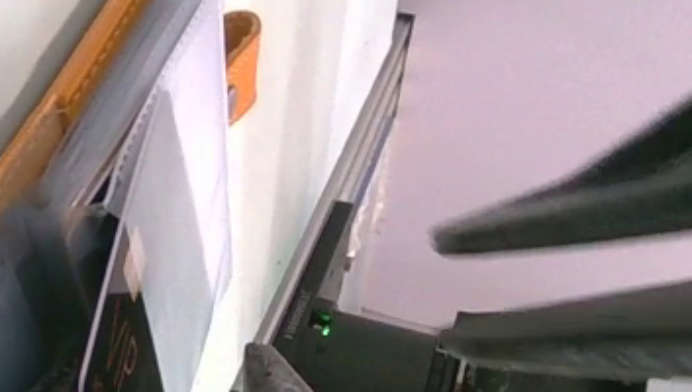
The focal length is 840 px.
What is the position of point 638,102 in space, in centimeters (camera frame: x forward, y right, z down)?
(64.1, 19.7, -6.3)

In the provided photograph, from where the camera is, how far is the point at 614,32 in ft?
2.020

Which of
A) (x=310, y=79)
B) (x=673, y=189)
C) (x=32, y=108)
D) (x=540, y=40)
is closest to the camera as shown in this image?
(x=32, y=108)

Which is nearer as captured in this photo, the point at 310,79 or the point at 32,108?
the point at 32,108

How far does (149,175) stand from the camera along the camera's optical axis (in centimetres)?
13.6

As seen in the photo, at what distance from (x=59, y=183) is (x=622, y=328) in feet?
0.309

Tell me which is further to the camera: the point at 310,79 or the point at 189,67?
the point at 310,79

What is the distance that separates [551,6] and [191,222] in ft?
1.628

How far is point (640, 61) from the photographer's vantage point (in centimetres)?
62.4

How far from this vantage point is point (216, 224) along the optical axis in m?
0.187

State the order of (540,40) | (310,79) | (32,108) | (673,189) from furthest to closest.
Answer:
1. (540,40)
2. (310,79)
3. (673,189)
4. (32,108)

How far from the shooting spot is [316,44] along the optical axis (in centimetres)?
32.4

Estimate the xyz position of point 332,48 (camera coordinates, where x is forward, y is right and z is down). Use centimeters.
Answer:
(36.4, -0.8, -6.2)

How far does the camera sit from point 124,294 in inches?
5.13

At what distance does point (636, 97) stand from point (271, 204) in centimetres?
40.4

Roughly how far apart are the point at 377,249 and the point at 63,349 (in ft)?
2.091

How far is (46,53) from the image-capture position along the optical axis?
12.1 centimetres

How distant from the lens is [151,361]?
0.153m

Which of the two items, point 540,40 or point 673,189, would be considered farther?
point 540,40

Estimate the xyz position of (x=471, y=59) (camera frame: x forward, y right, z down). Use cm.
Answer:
(64.7, 8.6, -9.7)

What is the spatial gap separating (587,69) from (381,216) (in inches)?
7.69

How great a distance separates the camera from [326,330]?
39.3cm
